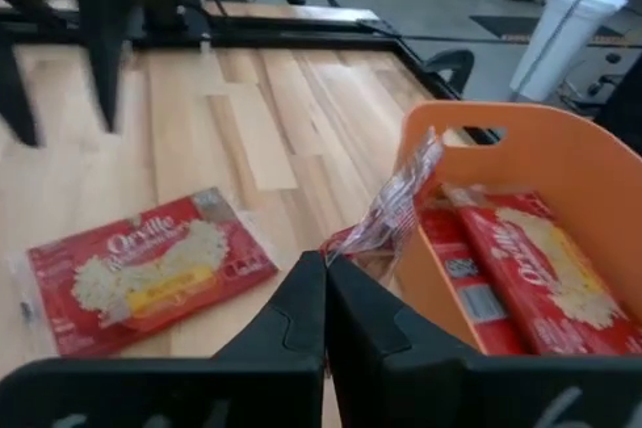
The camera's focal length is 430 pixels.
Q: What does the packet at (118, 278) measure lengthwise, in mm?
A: Somewhere around 176 mm.
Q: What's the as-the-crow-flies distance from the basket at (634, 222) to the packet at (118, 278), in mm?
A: Approximately 392 mm.
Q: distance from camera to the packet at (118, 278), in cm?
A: 32.2 cm.
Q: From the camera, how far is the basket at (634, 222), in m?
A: 0.315 m.
